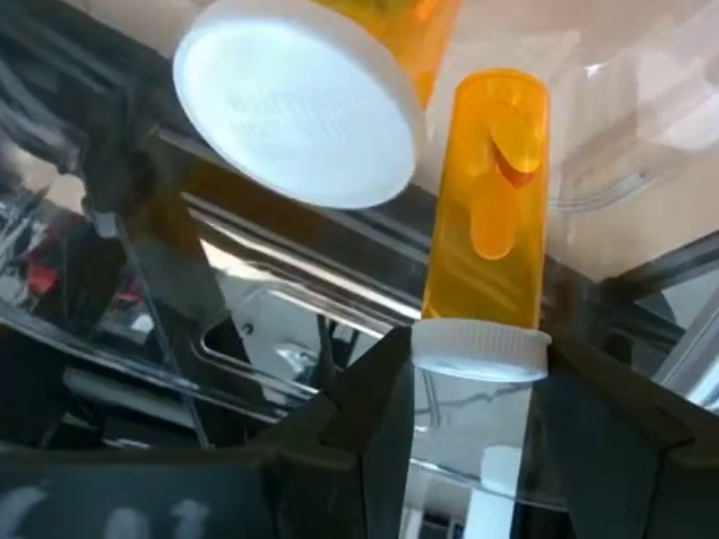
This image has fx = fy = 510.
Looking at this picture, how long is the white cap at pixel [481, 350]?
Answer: 1.0 in
